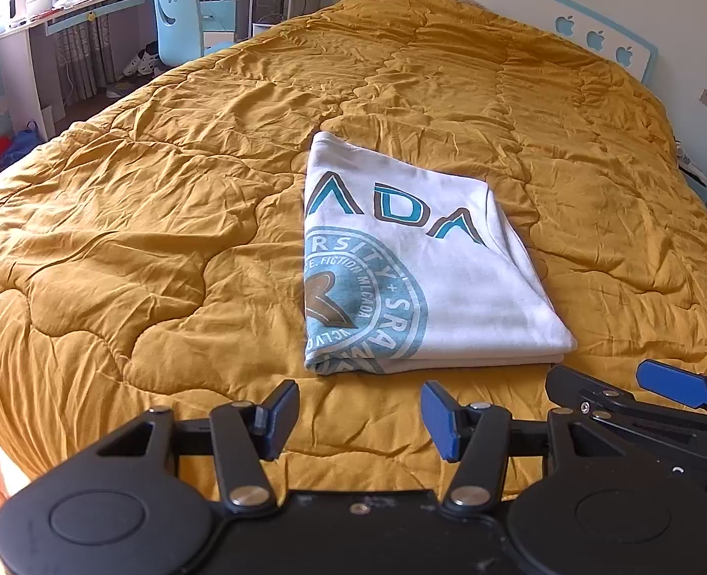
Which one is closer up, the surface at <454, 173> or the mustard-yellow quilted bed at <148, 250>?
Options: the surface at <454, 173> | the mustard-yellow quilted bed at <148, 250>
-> the mustard-yellow quilted bed at <148, 250>
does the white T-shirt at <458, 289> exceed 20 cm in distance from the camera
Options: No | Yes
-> Yes
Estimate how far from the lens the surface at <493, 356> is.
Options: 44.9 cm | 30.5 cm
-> 30.5 cm
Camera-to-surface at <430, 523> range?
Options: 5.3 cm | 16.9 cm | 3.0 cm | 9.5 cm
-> 5.3 cm
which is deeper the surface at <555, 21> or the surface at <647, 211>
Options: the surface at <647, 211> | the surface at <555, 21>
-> the surface at <555, 21>
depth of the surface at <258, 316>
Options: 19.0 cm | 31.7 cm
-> 31.7 cm
